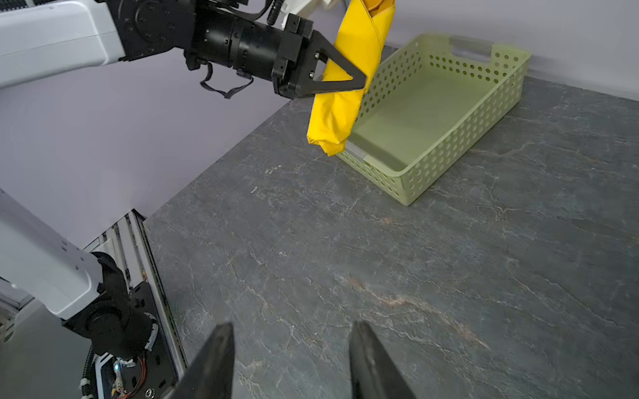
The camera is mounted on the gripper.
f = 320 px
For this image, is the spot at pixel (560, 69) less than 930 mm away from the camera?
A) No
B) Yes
B
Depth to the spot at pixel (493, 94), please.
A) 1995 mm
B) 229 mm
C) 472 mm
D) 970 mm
C
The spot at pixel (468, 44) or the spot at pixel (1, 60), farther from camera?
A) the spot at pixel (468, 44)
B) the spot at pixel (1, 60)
A
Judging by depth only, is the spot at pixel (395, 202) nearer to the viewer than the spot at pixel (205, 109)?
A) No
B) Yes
B
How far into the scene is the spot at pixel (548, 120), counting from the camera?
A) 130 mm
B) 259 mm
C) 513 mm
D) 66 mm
C
